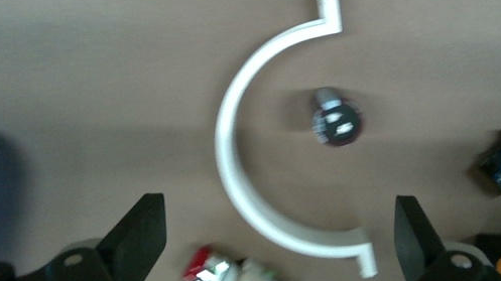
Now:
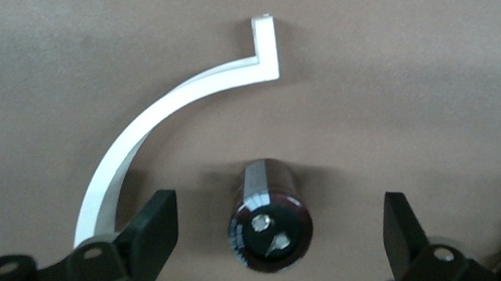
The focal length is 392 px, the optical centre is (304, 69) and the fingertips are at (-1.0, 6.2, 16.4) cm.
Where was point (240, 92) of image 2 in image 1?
[311, 42]
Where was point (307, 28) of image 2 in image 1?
out of view
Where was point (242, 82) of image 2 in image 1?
[315, 35]
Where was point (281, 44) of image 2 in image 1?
[338, 10]
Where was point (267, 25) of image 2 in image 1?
out of view
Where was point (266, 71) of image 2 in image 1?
[331, 27]
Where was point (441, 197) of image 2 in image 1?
[446, 114]
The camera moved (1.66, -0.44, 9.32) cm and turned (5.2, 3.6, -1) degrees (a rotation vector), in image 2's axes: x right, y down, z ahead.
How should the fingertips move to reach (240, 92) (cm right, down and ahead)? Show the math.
In image 1: (311, 42)
Lens distortion: small
With the camera's turn undone = (311, 42) rotated by (-5.2, -3.6, 1) degrees = (287, 78)
Disparity in x = 287 - 240 = 47 px
Pixels from centre = 287 - 304 = -17 px
Depth = (focal length * move right - pixels from centre * move ahead) / disparity = (392 * 1.66 - (-17) * 9.32) / 47 = (650.72 - (-158.44)) / 47 = 809.16 / 47 = 17.2 cm
Right of the camera = (x - centre x) * depth / focal length = (240 - 304) * 17.2 / 392 = -2.8 cm
Down from the camera = (y - centre y) * depth / focal length = (92 - 69) * 17.2 / 392 = 1.0 cm
From the fingertips = (right, down, depth) - fingertips = (-2.8, 1.0, 17.2) - (-1.0, 6.2, 16.4) = (-1.8, -5.2, 0.8) cm
Would the fingertips close on that exact spot? no
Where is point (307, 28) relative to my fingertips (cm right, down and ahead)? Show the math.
In image 1: out of view, so can't triangulate
Depth ≈ 18.2 cm
Right of the camera = (x - centre x) * depth / focal length = (307 - 304) * 18.2 / 392 = 0.1 cm
Down from the camera = (y - centre y) * depth / focal length = (28 - 69) * 18.2 / 392 = -1.9 cm
From the fingertips = (right, down, depth) - fingertips = (0.1, -1.9, 18.2) - (-1.0, 6.2, 16.4) = (1.1, -8.1, 1.8) cm
Would the fingertips close on that exact spot? no
